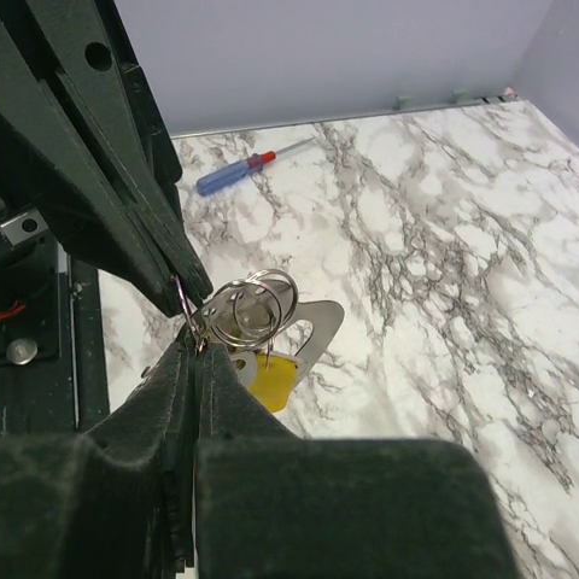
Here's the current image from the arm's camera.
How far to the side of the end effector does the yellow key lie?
Right 2.3 centimetres

